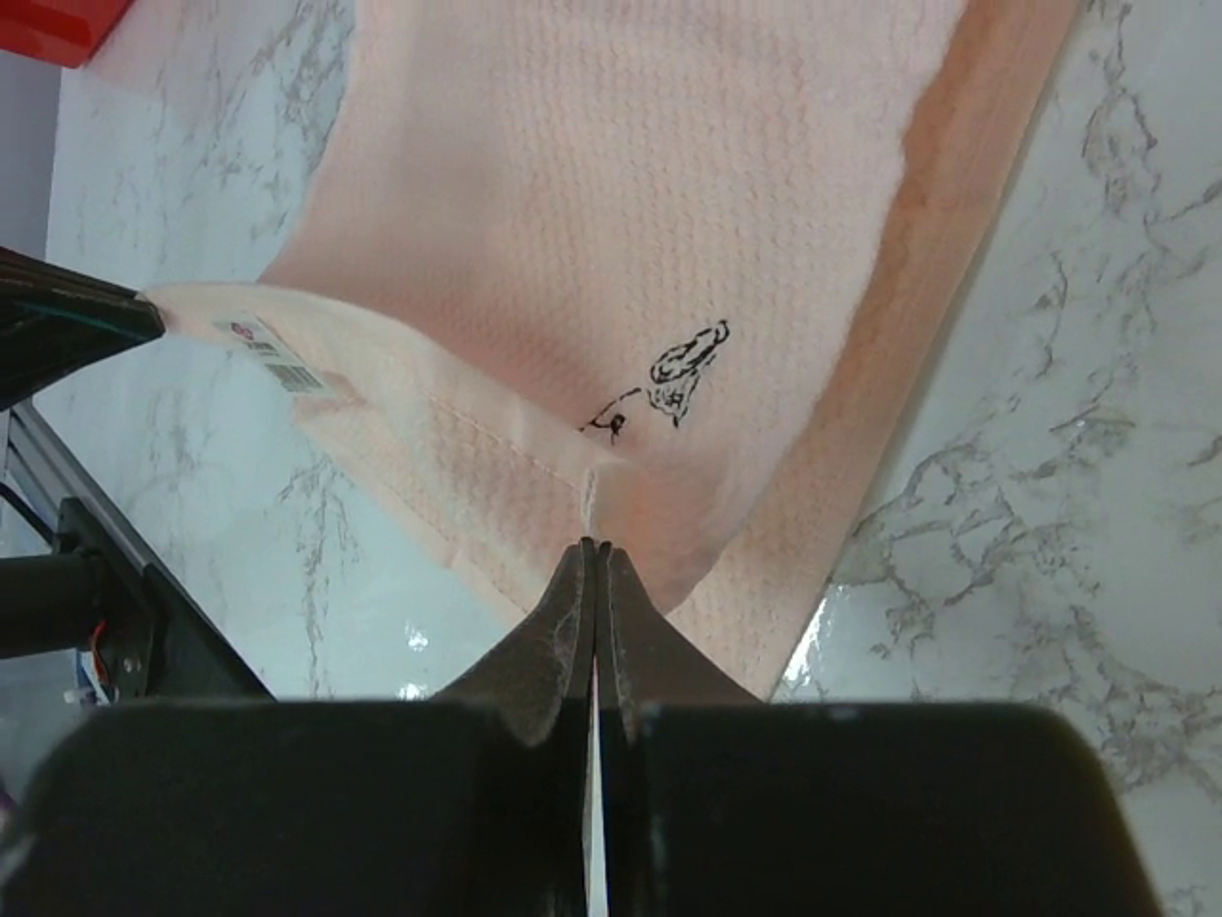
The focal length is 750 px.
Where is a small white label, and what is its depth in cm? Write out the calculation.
Location: (256, 339)
Opposite edges: (232, 318), (319, 396)
Size in pixels = √((319 − 232)² + (396 − 318)²) = 117 px
Actual size ≈ 4.2 cm
Distance = focal length × actual size / size in pixels = 750 × 4.2 / 117 = 26.9 cm
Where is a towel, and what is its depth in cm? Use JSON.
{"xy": [575, 272], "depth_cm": 21.6}
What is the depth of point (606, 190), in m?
0.209
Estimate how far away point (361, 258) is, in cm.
27.9
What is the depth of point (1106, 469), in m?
0.140
